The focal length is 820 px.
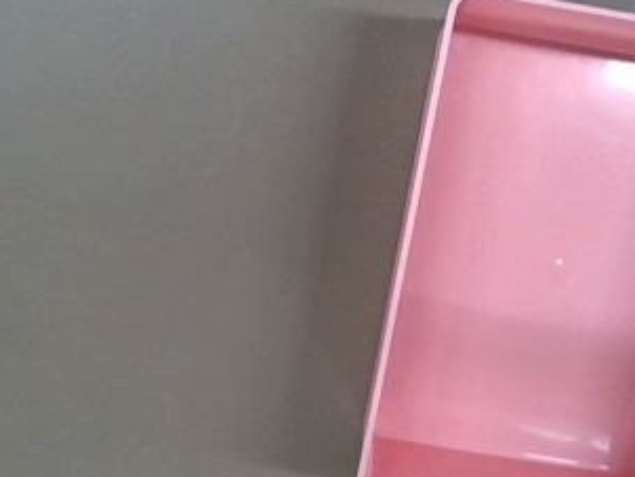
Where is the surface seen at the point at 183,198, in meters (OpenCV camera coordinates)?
(-0.094, -0.028, 0.572)

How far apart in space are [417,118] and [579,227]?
0.137 m

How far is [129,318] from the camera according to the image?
23.12 inches

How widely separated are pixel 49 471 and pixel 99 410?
65 mm

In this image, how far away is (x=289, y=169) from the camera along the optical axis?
568 mm

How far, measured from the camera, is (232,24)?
55.0 cm

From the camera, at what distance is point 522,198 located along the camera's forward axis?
0.568 metres

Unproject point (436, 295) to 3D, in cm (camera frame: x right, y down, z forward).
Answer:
(8.4, 4.1, 58.0)

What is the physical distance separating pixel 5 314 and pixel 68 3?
225mm

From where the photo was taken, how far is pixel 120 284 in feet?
1.912

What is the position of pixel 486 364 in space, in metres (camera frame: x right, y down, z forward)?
(0.122, 0.092, 0.589)

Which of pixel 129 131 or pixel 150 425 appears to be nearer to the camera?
pixel 129 131

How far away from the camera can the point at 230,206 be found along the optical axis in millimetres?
572

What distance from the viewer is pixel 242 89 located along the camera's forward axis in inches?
21.97

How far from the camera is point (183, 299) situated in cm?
58.4

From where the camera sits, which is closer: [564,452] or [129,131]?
[129,131]

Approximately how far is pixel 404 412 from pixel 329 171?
0.186 meters

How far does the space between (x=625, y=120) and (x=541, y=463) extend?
0.834ft

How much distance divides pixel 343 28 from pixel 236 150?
109 millimetres

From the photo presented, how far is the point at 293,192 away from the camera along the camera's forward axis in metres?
0.570
